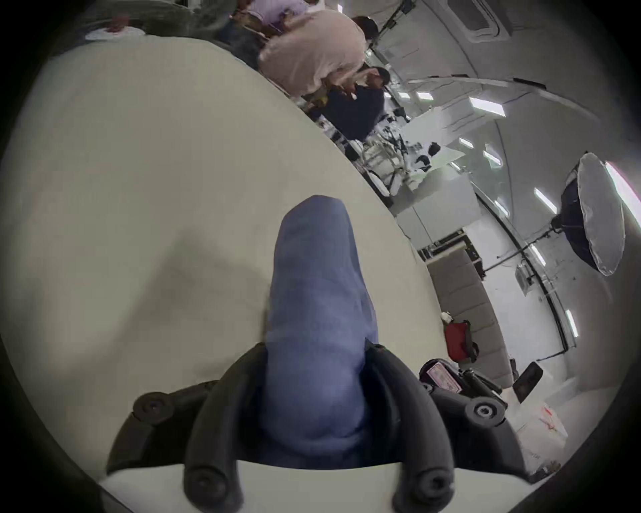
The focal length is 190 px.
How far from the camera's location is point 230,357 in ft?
0.399

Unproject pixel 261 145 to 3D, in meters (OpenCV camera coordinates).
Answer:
(-0.108, -0.201, 0.295)

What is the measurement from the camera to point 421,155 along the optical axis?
2.426 m

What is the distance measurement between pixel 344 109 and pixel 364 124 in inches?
9.47

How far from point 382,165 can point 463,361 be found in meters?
3.627

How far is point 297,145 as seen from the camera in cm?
42.9

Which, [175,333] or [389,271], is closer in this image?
[175,333]

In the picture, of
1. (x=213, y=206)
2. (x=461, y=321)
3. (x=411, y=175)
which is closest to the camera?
(x=213, y=206)

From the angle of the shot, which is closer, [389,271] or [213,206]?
[213,206]

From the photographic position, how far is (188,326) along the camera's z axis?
0.109 meters

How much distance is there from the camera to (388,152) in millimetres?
3233

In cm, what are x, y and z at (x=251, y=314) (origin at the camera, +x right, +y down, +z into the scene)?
(-6.0, 5.0, 15.5)

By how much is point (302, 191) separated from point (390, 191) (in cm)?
311.7

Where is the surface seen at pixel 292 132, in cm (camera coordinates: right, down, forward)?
(-8.0, -35.2, 45.8)

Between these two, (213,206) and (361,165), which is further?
(361,165)

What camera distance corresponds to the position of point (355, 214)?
1.672ft

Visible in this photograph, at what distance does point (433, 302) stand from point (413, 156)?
2.484 meters

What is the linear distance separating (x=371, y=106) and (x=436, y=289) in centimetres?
165.8

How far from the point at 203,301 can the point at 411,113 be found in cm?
843.6

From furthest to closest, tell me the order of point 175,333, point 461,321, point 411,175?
point 411,175
point 461,321
point 175,333

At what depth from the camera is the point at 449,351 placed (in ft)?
2.690

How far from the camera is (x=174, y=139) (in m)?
0.153

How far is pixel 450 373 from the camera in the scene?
137 millimetres
